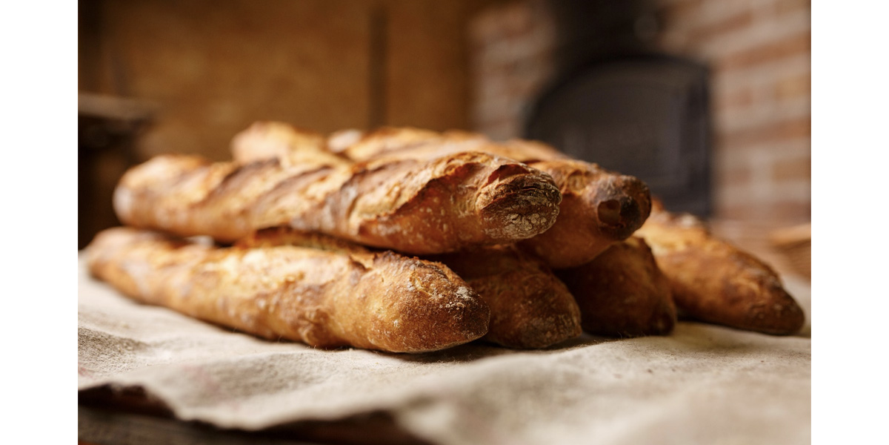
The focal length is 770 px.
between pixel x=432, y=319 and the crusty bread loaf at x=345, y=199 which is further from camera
the crusty bread loaf at x=345, y=199
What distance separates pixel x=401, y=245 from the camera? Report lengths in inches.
about 20.2 inches
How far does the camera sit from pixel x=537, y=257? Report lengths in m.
about 0.534 metres
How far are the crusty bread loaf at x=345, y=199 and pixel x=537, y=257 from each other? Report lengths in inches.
about 5.6 inches
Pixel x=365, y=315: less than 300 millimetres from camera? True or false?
false
